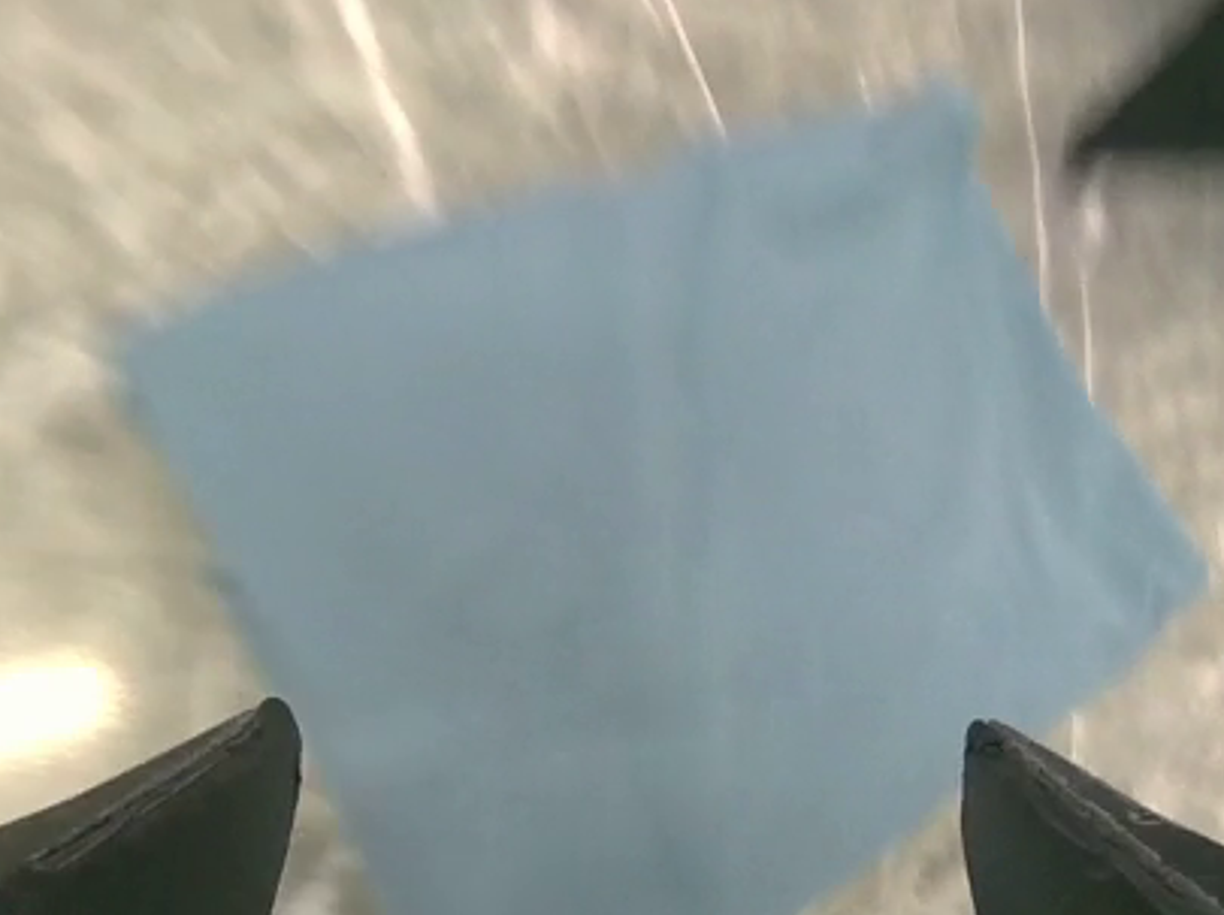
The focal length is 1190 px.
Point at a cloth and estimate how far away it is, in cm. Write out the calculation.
Pixel: (639, 511)
Edges: (523, 199), (859, 872)
Span in pixels = √((859 - 523)² + (872 - 199)²) = 752 px
Actual span ≈ 23.8 cm
Distance from the camera = focal length × actual span / span in pixels = 1190 × 23.8 / 752 = 37.7 cm
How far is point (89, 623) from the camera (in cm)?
30.4
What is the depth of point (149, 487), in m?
0.314
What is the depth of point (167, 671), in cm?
31.0
